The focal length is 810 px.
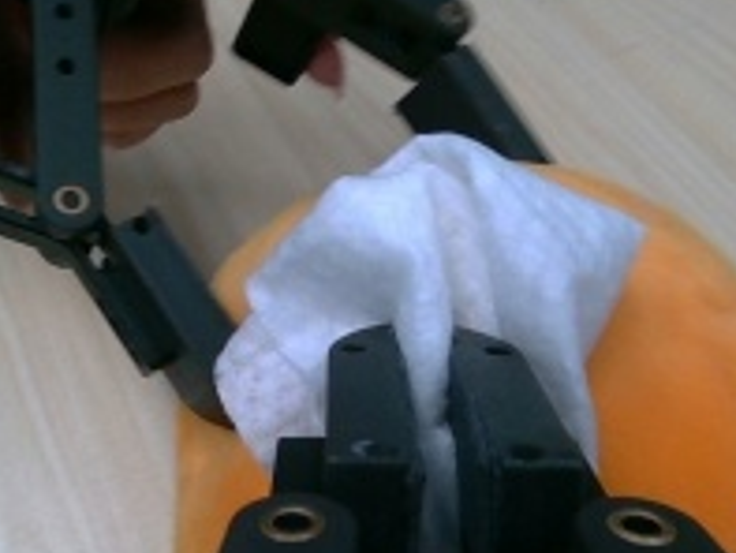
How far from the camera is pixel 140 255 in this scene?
0.133 meters

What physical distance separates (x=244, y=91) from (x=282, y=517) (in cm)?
25.4

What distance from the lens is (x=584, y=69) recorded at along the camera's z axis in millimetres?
317

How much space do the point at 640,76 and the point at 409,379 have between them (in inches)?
9.96

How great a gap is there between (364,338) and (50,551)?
13.0cm

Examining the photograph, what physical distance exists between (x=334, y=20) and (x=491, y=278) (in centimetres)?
7.9

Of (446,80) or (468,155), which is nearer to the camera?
(468,155)

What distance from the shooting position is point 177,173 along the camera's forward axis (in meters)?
0.275

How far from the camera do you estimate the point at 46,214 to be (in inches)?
5.04

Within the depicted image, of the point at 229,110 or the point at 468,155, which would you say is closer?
the point at 468,155

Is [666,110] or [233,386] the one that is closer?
[233,386]

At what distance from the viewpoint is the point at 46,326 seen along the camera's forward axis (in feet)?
0.761

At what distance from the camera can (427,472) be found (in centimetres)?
9.1

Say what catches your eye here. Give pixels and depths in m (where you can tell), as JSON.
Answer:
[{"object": "crumpled white tissue", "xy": [442, 255], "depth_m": 0.112}, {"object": "plush ball", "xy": [700, 427]}]

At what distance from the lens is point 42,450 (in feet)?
0.676

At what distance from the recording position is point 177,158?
11.00 inches

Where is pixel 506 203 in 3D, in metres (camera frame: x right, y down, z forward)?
(0.021, -0.011, 0.125)

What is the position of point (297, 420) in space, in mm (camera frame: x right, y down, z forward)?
(-10, 20, 110)
